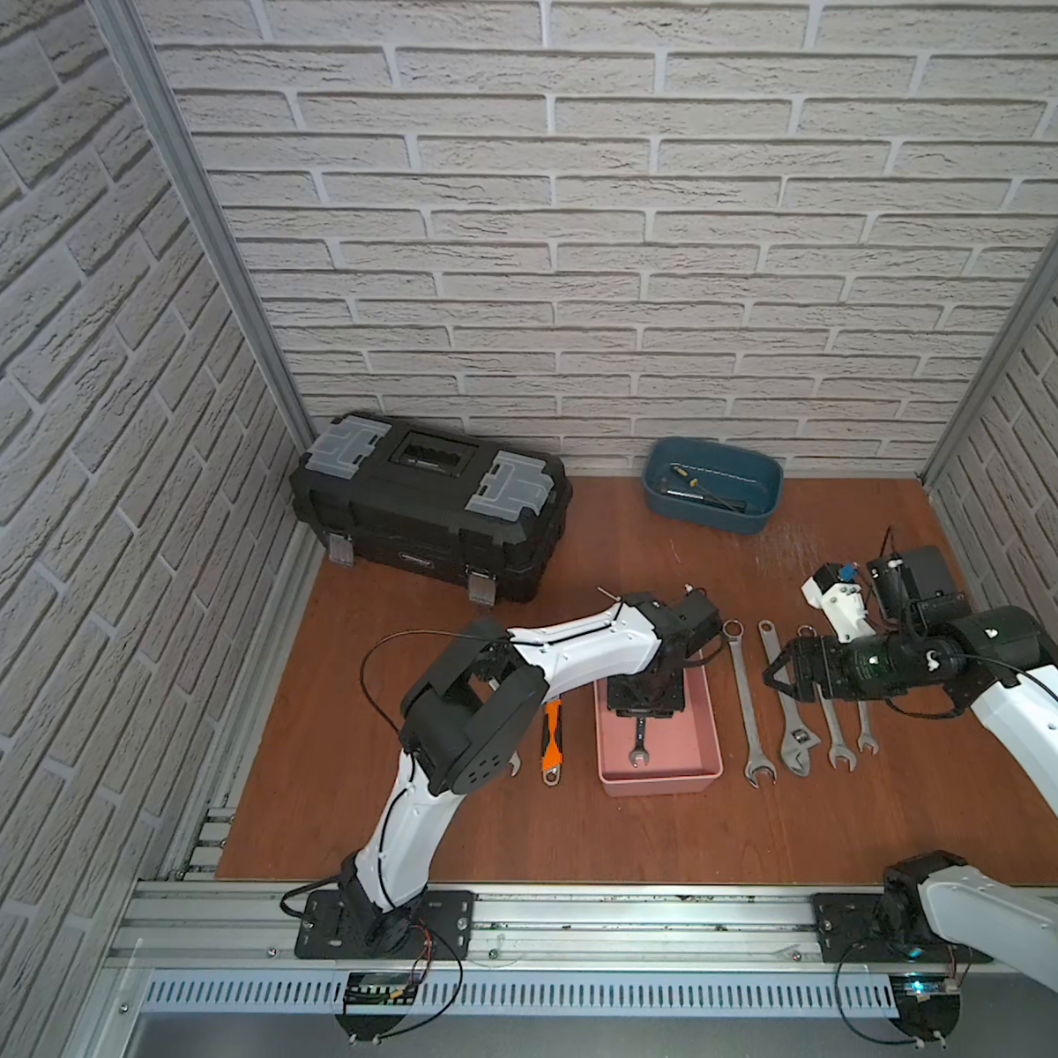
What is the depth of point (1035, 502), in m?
0.98
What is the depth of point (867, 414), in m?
1.17
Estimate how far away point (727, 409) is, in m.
1.16
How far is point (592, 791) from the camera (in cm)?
85.6
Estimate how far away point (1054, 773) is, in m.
0.46
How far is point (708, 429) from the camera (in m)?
1.19
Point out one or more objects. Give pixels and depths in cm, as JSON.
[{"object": "black plastic toolbox", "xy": [516, 505], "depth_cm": 93.8}, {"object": "teal plastic bin", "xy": [722, 484], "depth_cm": 121.4}, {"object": "screwdriver in teal bin", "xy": [681, 483], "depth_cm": 120.8}]
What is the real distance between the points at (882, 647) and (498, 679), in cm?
37.6
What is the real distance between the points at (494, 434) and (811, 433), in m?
0.60
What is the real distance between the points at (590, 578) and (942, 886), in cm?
63.2
